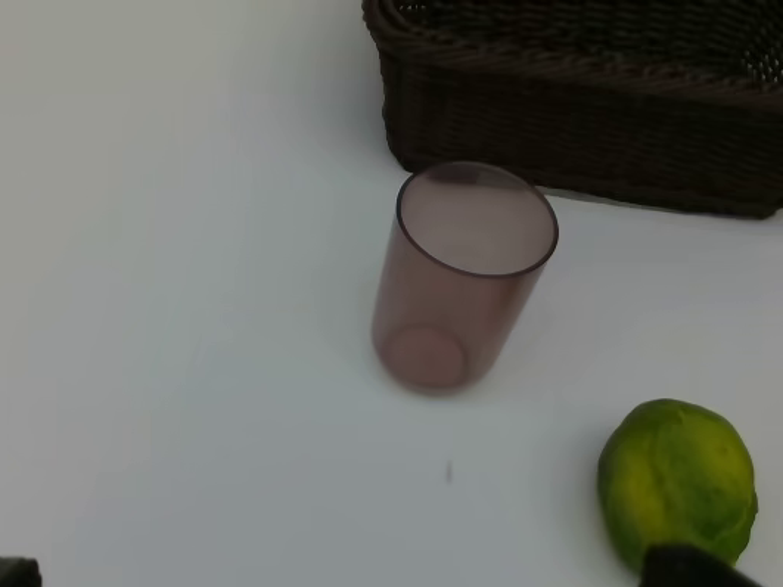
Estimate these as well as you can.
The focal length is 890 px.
For a person standing opposite the camera and facing it, which side of the mauve cup at (x=474, y=239) is the green fruit at (x=676, y=468) on from their point of view, right or left?
(A) left
(B) right
Answer: A
Shove the green fruit at (x=676, y=468) toward the mauve cup at (x=474, y=239): does it go right or left in this picture?
(A) right
(B) left
Answer: B
To slide the dark brown basket at (x=646, y=102) toward the centre of the photo, which side of it should I push, right or left?
(A) left
(B) right
Answer: B
